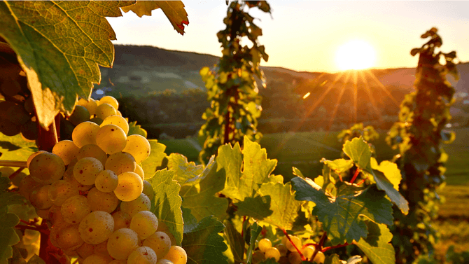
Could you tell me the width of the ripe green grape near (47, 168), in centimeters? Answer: 1.5
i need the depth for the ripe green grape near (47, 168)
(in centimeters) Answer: 16.6
